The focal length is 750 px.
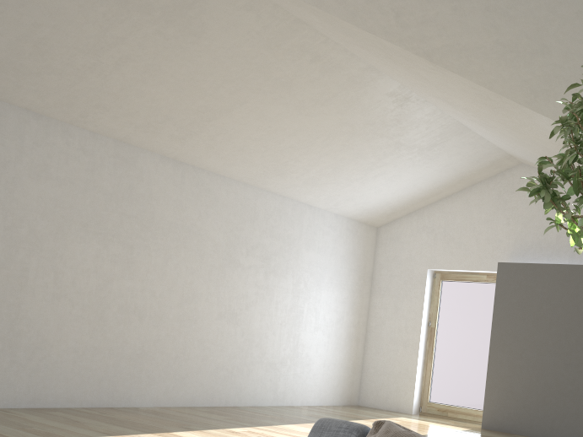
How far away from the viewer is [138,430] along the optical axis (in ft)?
21.3

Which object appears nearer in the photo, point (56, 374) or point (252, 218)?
point (56, 374)

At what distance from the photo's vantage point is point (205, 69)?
7.25 m

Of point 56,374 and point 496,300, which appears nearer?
point 56,374

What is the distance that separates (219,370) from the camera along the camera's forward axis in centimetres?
914

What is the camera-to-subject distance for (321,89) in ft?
25.7

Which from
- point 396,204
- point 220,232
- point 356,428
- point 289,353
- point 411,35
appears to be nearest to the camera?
point 356,428

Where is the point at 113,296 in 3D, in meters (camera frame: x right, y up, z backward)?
(-1.85, -0.83, -8.06)

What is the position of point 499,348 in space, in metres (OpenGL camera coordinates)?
(2.73, -1.71, -9.57)

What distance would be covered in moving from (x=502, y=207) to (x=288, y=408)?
13.3 feet

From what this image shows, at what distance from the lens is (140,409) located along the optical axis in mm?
8054

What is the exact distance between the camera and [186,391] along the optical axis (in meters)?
8.75

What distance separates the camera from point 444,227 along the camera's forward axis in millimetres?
10874

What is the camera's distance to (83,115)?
767 cm

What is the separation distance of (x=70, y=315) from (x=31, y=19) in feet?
9.34

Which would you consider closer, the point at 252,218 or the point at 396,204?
the point at 252,218

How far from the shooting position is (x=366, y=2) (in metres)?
5.58

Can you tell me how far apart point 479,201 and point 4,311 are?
251 inches

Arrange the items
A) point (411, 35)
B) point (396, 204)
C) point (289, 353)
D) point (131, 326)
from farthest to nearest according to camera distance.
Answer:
point (396, 204) → point (289, 353) → point (131, 326) → point (411, 35)

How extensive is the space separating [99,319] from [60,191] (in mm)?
1346

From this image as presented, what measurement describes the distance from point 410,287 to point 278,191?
262 centimetres

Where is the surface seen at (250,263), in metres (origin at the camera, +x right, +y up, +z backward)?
(-0.52, -0.57, -9.56)

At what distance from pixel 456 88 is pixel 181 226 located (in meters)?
3.69
